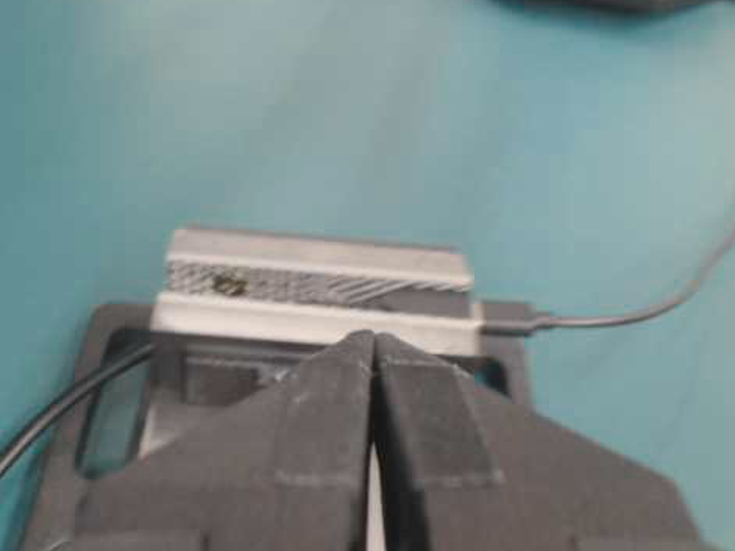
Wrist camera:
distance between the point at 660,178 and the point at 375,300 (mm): 235
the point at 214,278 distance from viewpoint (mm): 336
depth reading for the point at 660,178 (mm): 512
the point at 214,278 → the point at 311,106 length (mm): 208
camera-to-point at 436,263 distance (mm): 346
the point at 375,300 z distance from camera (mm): 338
